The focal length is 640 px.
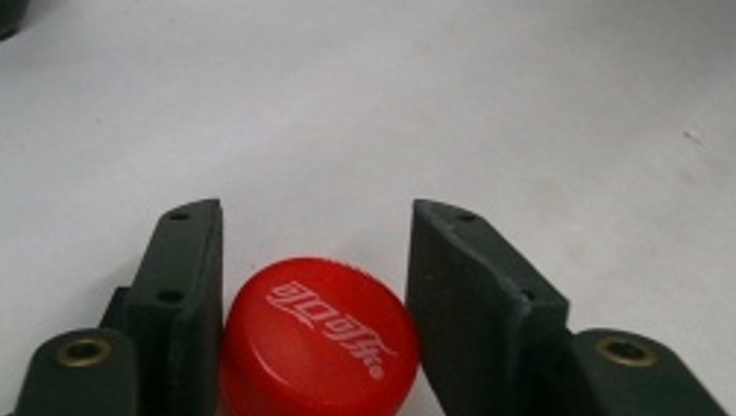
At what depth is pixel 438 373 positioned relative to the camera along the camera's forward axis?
3.83 inches

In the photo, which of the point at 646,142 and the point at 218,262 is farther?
the point at 646,142

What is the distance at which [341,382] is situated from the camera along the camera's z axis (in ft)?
0.27

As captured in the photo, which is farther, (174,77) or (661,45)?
(661,45)

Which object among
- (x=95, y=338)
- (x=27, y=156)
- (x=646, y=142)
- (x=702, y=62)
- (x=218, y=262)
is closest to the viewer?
(x=95, y=338)

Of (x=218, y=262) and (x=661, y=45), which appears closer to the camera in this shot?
(x=218, y=262)

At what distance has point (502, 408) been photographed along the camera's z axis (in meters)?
0.08

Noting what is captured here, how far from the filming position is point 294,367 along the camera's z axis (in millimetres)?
82

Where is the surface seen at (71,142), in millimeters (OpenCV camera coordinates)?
(-62, -14, 127)

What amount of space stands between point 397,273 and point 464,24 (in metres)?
0.09

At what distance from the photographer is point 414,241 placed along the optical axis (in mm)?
105

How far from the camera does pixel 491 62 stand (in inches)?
6.90

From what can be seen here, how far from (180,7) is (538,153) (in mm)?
95

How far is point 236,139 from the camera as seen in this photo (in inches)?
5.47

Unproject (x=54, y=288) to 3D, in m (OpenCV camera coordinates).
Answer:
(-0.057, 0.015, 0.108)

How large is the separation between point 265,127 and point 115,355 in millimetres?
84

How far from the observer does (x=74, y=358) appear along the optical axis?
66 mm

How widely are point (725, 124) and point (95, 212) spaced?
16.2 centimetres

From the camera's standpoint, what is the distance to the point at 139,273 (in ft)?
0.26

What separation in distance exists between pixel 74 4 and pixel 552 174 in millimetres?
122

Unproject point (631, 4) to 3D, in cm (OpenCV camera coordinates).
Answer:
(7.7, -6.0, 20.7)

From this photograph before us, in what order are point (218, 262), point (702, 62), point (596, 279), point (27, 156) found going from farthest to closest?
point (702, 62) > point (596, 279) > point (27, 156) > point (218, 262)

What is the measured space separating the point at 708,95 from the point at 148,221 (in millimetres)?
154
